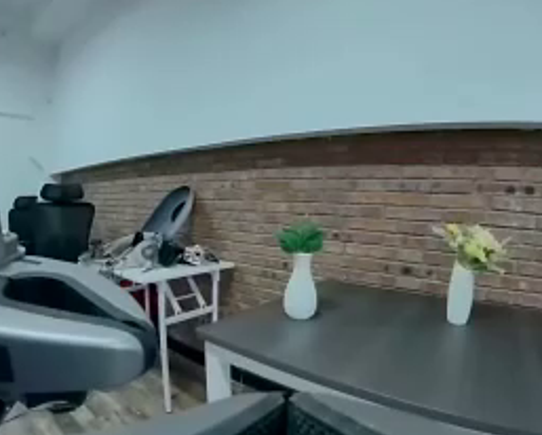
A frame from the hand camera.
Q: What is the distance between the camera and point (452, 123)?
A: 105.7 centimetres.
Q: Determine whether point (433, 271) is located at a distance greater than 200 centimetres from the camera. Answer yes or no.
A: No.
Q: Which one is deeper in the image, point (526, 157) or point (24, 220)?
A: Point (24, 220).
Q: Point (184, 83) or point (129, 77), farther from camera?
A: Point (129, 77).
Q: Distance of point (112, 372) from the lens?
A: 11.6 centimetres.
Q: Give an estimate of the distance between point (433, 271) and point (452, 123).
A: 58.9 centimetres.
